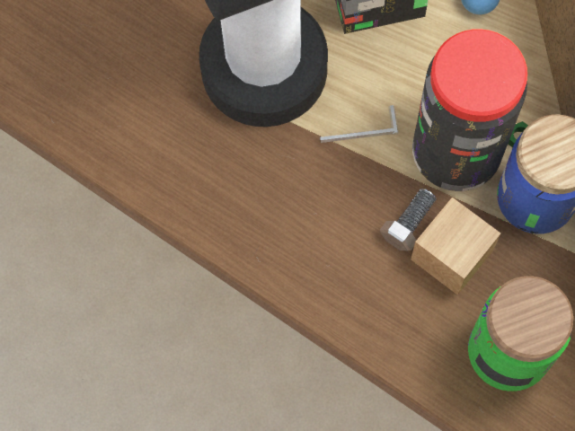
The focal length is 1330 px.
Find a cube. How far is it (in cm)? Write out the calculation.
Position in the image: (455, 245)
Endpoints: (428, 225), (481, 265)
Apparent size = sqrt((481 - 428)^2 + (265 - 225)^2) = 66 px
True size: about 4.9 cm
Distance from the camera = focal length * true size / apparent size = 1330 * 4.9 / 66 = 98.7 cm
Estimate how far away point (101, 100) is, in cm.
107.8
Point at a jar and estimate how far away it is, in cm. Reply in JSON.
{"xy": [540, 176], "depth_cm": 94.2}
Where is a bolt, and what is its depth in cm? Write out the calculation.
Position in the image: (408, 222)
Endpoints: (392, 244), (428, 191)
Apparent size = sqrt((428 - 392)^2 + (244 - 191)^2) = 64 px
True size: about 5.0 cm
Distance from the camera = focal length * true size / apparent size = 1330 * 5.0 / 64 = 103.9 cm
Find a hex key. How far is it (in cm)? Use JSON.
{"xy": [367, 133], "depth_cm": 106.0}
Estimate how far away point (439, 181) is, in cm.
103.2
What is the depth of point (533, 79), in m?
1.078
